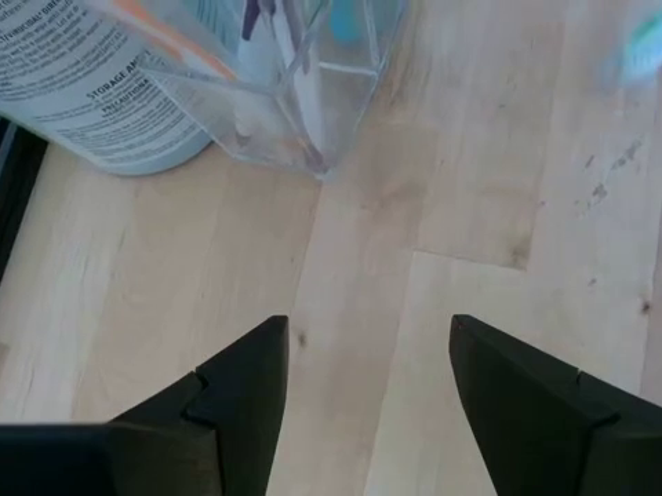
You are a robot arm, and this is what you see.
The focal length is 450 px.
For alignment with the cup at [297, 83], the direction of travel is left.
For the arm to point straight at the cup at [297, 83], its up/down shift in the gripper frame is 5.8 cm up.
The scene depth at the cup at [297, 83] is 15.5 cm.
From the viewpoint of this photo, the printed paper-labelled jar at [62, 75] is 14.7 cm away.
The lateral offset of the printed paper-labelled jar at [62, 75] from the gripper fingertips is 9.8 cm left.
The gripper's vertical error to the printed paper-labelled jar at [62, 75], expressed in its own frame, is 6.1 cm up.
